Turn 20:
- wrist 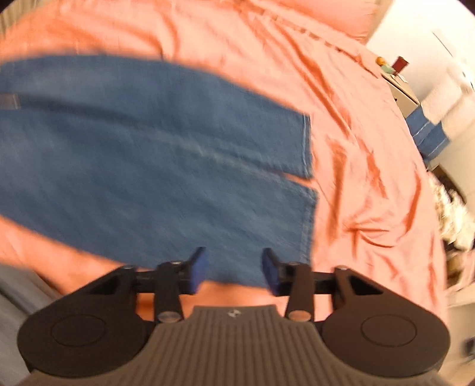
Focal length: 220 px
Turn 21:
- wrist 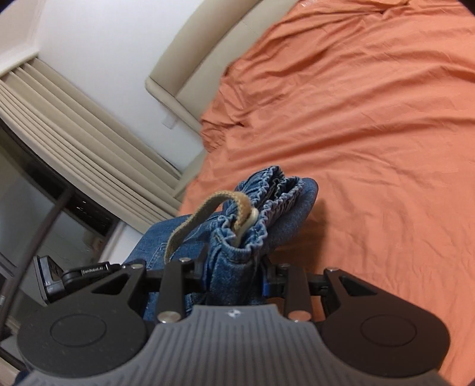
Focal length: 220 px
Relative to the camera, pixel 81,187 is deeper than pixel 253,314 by 106.2 cm.
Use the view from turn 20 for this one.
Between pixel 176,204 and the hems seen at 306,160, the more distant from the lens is the hems seen at 306,160.
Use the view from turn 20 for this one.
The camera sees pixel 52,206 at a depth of 22.5 cm.
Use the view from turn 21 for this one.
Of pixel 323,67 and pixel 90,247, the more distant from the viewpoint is pixel 90,247.
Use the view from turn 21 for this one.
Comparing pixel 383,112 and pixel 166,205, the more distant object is pixel 166,205.
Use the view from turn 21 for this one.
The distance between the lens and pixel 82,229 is 150.8 cm.
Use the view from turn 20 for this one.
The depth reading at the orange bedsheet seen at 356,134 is 40.1 cm.
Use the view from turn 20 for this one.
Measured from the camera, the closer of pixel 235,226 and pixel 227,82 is pixel 235,226.
